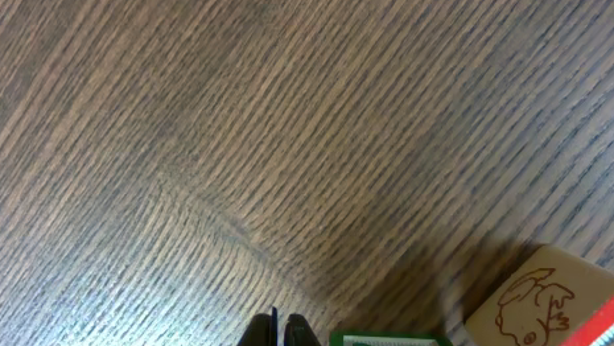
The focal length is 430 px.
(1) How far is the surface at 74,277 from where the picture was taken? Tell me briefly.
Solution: Depth: 11.7 centimeters.
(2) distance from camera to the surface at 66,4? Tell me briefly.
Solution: Around 11.1 centimeters.
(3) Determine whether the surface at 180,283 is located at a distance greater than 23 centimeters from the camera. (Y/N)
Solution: N
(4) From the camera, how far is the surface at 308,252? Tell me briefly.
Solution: Roughly 11.1 centimeters from the viewpoint.
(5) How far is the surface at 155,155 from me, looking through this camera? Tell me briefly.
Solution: Around 11.3 centimeters.
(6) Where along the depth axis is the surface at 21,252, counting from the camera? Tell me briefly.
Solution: About 11.8 centimeters.
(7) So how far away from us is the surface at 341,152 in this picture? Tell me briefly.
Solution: Close to 10.9 centimeters.
